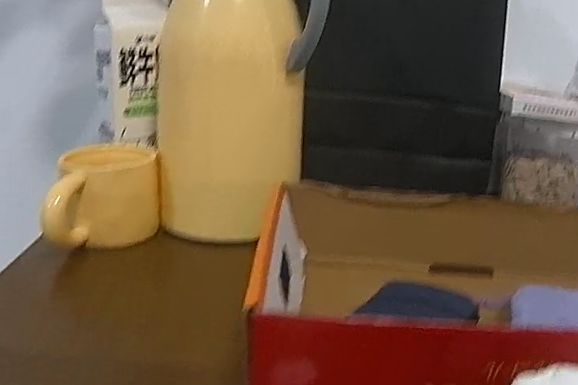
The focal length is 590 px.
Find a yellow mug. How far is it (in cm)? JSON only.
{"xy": [103, 203], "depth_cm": 50.2}
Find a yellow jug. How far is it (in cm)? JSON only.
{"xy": [234, 53], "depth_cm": 47.8}
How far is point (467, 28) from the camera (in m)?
0.590
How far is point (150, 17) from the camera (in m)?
0.557
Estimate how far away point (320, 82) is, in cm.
63.2
